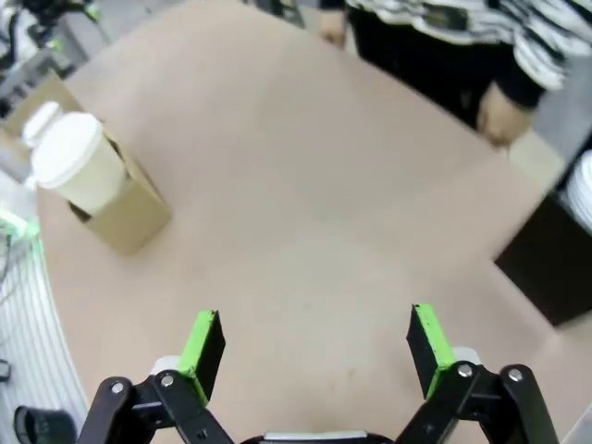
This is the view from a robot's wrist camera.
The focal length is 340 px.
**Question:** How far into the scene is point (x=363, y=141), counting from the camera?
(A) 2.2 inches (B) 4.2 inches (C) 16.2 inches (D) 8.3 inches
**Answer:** C

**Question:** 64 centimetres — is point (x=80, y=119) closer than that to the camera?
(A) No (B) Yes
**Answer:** B

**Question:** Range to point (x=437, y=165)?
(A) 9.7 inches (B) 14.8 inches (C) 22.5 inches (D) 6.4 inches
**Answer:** B

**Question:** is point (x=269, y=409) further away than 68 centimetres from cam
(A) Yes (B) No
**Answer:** B

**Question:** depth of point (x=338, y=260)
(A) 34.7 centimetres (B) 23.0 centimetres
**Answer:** A

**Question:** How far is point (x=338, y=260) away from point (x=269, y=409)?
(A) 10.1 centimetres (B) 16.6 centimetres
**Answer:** B

